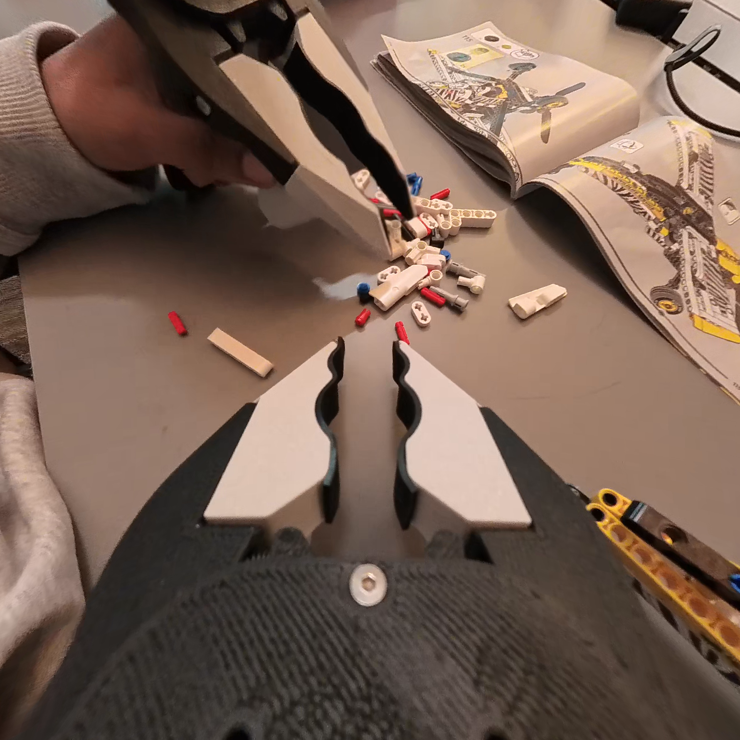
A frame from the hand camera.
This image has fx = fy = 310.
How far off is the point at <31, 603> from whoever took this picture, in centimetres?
Around 11.2 centimetres
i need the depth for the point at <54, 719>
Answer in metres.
Around 0.040 metres
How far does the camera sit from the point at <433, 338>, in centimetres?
Around 17.9 centimetres
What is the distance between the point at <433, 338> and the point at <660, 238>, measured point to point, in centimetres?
Around 16.1 centimetres
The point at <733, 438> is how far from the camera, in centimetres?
Around 16.2 centimetres
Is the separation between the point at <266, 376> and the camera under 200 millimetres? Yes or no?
Yes
